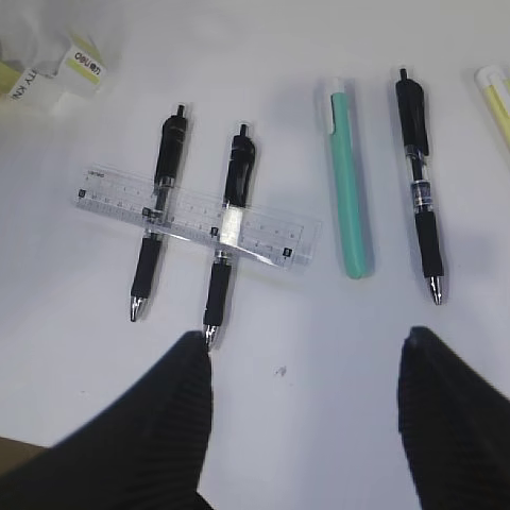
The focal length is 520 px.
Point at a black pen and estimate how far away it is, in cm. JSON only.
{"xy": [408, 90], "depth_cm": 32.0}
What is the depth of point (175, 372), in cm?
9.5
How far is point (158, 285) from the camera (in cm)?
34.3
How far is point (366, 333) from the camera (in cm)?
30.9
